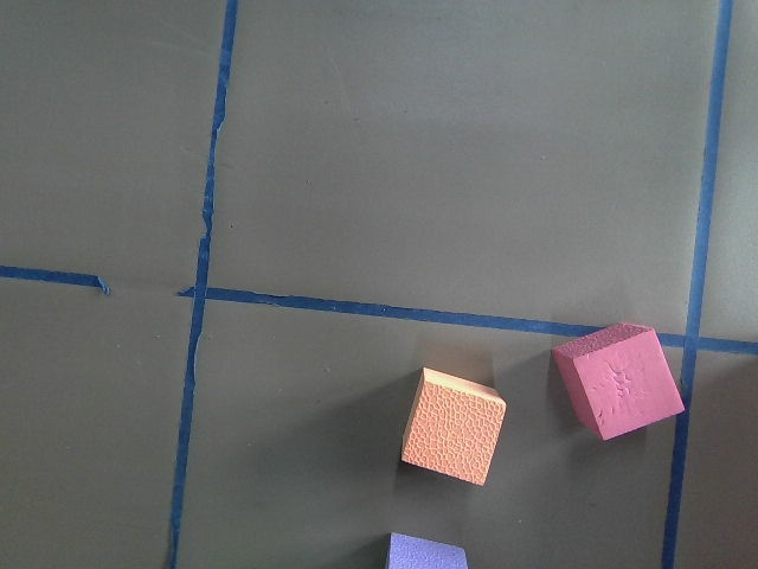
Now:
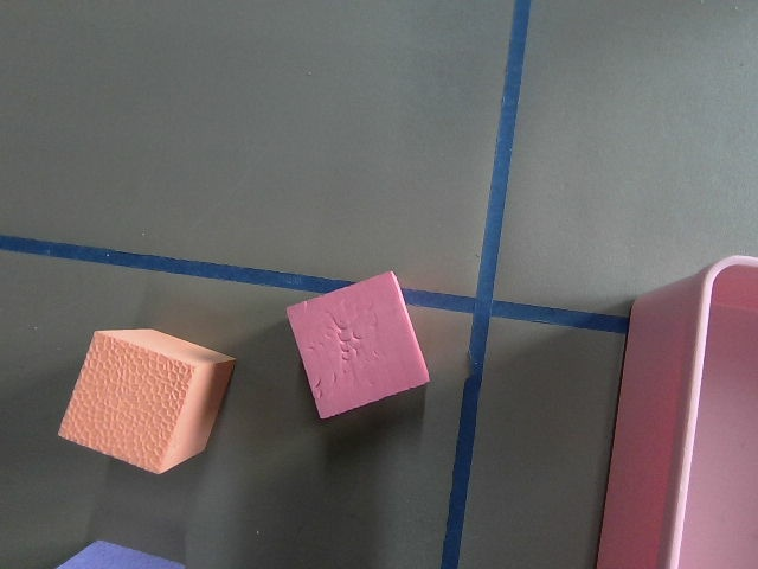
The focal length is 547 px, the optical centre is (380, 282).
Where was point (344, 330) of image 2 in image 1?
[618, 374]
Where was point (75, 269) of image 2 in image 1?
[357, 322]
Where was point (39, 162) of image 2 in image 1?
[320, 235]
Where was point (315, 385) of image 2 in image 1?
[598, 416]
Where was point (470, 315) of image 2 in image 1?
[681, 349]
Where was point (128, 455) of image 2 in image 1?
[458, 473]
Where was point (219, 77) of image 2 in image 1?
[468, 162]
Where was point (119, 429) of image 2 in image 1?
[449, 454]
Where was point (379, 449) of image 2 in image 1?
[613, 455]
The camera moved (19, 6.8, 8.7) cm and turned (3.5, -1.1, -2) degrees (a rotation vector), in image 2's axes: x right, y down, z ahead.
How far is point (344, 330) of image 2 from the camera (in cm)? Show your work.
Match in image 1: (618, 374)
Lens distortion: small
With the camera's turn undone = (618, 374) rotated by (-3.5, 1.1, 2) degrees = (630, 418)
Shift in x = 630 - 344 = 286 px
Pixels from centre = 630 - 380 = 250 px
Depth = (focal length × move right - pixels from centre × move ahead) / shift = (547 × 19 - 250 × 8.7) / 286 = (10393 - 2175) / 286 = 8218 / 286 = 28.7 cm
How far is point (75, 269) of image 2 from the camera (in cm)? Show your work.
Match in image 1: (357, 322)
Lens distortion: small
With the camera's turn undone = (357, 322) rotated by (-3.5, 1.1, 2) degrees = (365, 355)
Shift in x = 365 - 75 = 290 px
Pixels from centre = 365 - 380 = -15 px
Depth = (focal length × move right - pixels from centre × move ahead) / shift = (547 × 19 - (-15) × 8.7) / 290 = (10393 - (-130.5)) / 290 = 10523.5 / 290 = 36.3 cm
